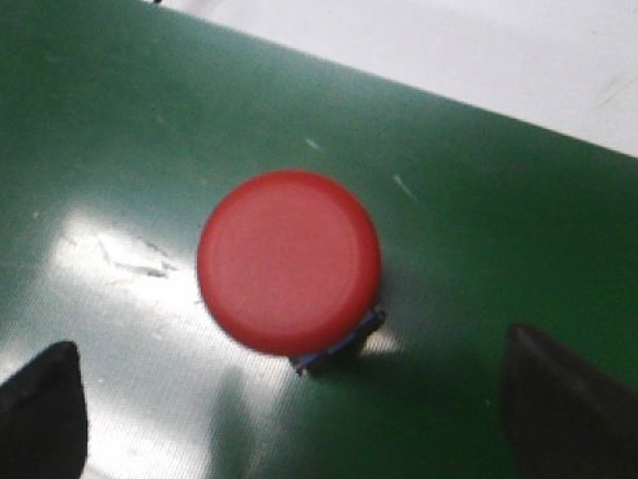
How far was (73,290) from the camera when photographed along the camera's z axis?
20.6 cm

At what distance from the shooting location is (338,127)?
0.212m

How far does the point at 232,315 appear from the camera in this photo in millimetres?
115

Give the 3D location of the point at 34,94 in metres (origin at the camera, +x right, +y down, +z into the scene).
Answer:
(-0.101, -0.051, 0.222)

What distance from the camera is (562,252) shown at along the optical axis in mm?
200

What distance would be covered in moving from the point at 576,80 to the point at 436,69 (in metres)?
0.059

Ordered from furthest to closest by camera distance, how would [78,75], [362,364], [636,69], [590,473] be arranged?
[636,69] → [78,75] → [362,364] → [590,473]

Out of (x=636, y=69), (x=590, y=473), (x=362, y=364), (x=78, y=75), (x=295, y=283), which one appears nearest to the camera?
(x=590, y=473)

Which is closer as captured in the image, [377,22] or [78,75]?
[78,75]

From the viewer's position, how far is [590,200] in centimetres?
20.2

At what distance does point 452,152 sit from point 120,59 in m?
0.119

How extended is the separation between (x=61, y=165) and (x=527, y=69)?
7.84 inches

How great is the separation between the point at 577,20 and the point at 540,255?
0.144 meters

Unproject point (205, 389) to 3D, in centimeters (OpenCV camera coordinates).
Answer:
(-3.5, 4.6, 19.8)

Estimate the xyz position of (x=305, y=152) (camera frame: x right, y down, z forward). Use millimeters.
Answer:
(-4, -29, 211)

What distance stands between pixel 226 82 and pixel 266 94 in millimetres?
15

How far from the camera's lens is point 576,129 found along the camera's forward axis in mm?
279

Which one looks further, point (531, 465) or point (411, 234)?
point (411, 234)

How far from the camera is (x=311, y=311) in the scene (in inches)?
4.46

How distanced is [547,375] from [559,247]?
11.2cm

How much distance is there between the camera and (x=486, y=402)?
192 millimetres

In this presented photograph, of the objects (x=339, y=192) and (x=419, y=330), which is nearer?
(x=339, y=192)

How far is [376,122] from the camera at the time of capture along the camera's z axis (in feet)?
0.694
